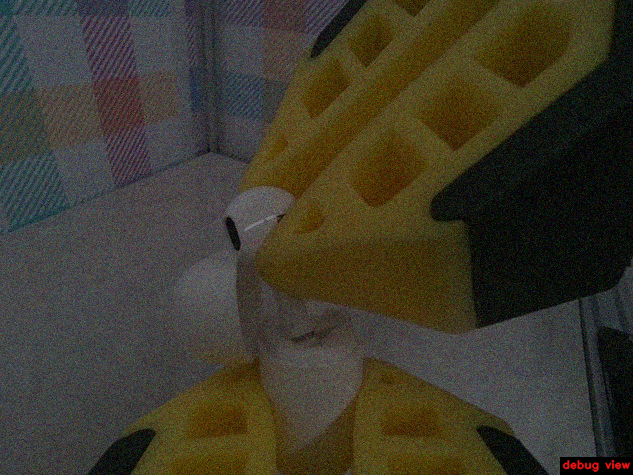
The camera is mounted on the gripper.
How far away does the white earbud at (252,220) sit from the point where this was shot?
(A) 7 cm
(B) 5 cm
(A) 7 cm
